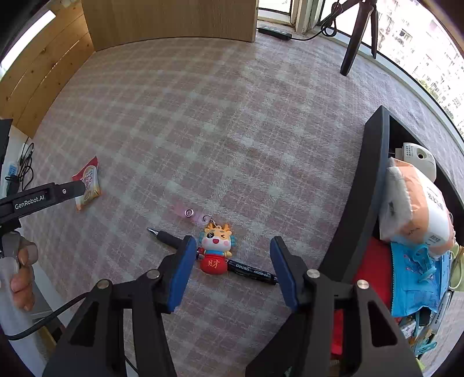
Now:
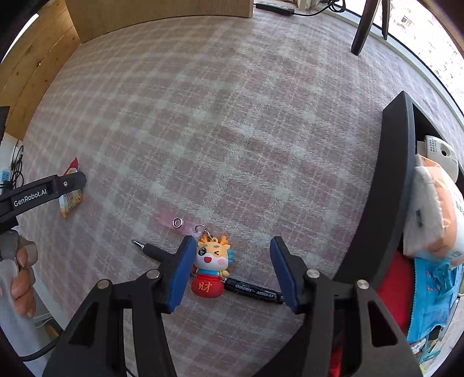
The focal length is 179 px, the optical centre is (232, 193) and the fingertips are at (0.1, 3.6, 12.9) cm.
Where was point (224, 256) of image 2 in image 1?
[228, 240]
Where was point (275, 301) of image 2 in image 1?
[270, 281]
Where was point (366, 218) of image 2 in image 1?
[347, 214]
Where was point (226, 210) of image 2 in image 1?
[230, 203]
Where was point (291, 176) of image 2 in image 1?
[282, 177]
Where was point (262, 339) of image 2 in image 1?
[259, 321]
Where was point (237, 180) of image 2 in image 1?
[238, 180]
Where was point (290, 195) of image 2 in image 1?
[281, 193]
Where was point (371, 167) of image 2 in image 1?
[351, 172]
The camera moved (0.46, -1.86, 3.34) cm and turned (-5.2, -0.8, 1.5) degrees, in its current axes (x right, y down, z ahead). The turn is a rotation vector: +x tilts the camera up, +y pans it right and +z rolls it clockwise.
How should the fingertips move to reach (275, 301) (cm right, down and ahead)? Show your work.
Same point in image 1: (270, 281)
Lens distortion: too large to triangulate
Depth ≈ 11.6 cm
Right of the camera ≈ 3.3 cm
Down from the camera ≈ 8.2 cm
From the fingertips = (right, down, depth) - fingertips = (3.3, 8.2, 11.6) - (0.1, 3.6, 12.9) = (3.2, 4.6, -1.3) cm
Between the fingers? no
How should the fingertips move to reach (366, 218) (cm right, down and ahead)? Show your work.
Same point in image 1: (347, 214)
Lens distortion: too large to triangulate
Depth ≈ 11.8 cm
Right of the camera ≈ 11.4 cm
Down from the camera ≈ 2.1 cm
From the fingertips = (right, down, depth) - fingertips = (11.4, 2.1, 11.8) - (0.1, 3.6, 12.9) = (11.3, -1.5, -1.1) cm
Between the fingers? no
